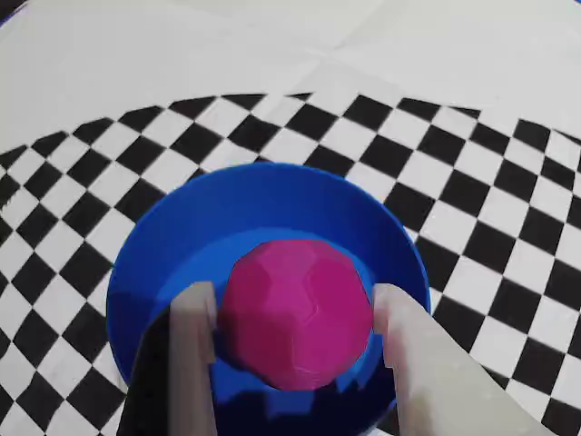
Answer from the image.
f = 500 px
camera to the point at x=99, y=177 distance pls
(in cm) Close to 22 cm.
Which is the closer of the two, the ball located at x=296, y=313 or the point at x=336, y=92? The ball located at x=296, y=313, by the look of it.
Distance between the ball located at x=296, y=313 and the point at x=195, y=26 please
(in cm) Looks like 24 cm.
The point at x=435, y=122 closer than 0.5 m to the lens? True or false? true
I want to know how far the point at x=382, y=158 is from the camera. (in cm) 23 cm, roughly.
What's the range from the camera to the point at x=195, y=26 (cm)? It's 29 cm away.
